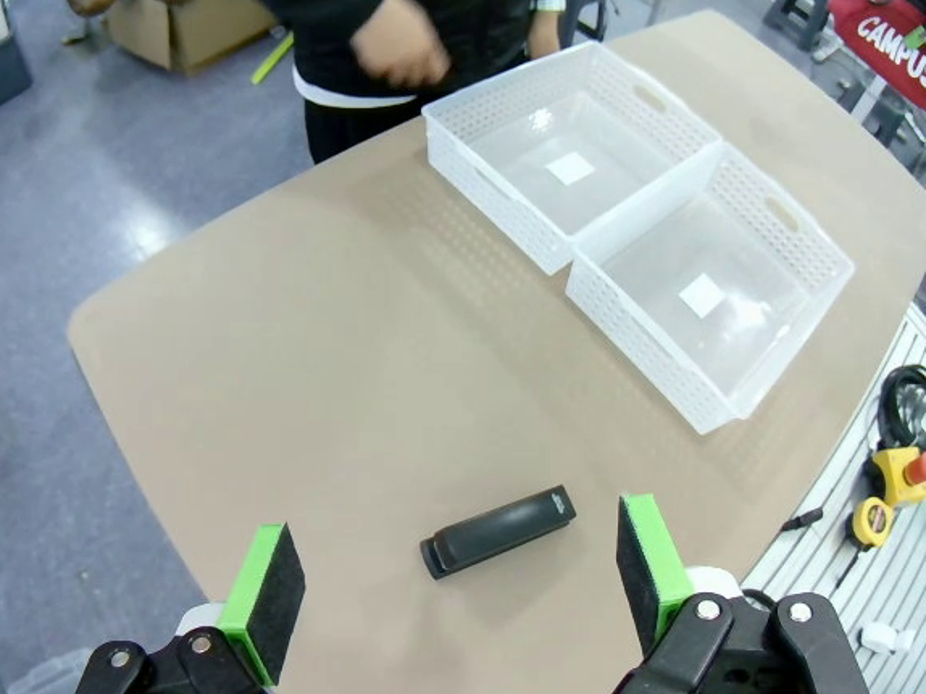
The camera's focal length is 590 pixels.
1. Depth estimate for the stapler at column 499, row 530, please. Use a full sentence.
The z-distance from the camera to the stapler at column 499, row 530 is 41.3 centimetres.
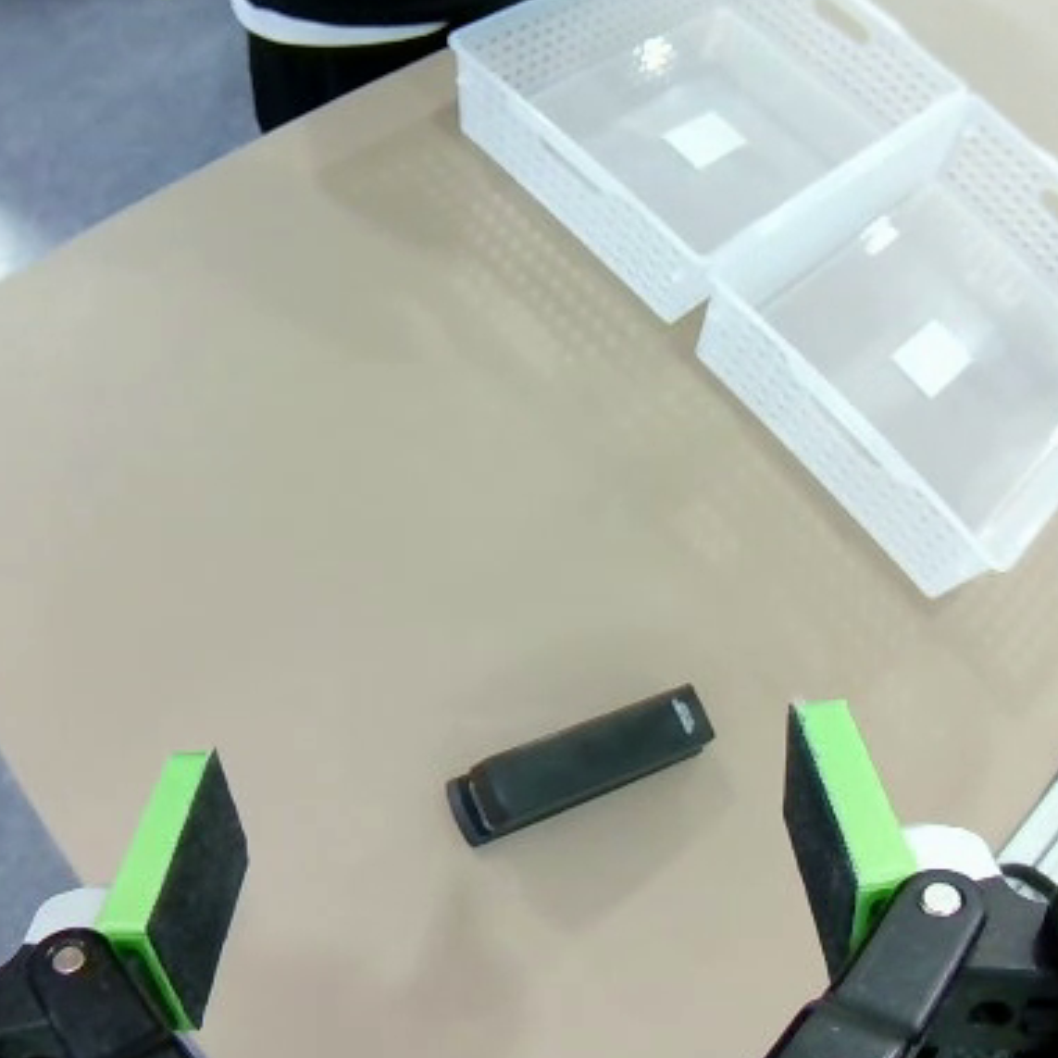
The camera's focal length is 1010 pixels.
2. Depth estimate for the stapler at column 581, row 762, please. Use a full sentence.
The z-distance from the camera to the stapler at column 581, row 762 is 41.3 centimetres.
